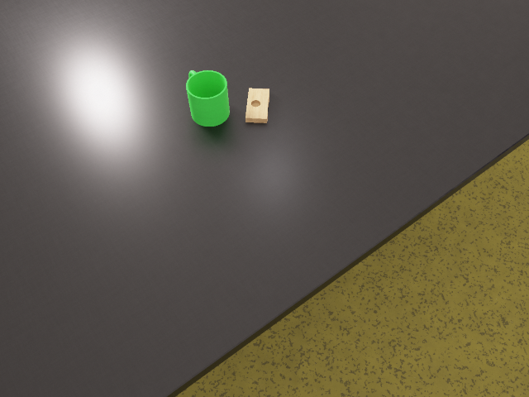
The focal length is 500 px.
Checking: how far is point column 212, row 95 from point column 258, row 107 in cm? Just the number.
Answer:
10
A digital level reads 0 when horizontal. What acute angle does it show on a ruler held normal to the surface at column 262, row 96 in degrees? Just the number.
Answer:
89
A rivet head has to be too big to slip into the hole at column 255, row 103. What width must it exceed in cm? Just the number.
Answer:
2
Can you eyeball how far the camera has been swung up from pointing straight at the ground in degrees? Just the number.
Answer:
34
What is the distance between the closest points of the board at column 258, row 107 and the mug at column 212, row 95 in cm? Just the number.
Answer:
4
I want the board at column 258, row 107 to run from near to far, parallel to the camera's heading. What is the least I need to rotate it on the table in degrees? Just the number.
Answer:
5
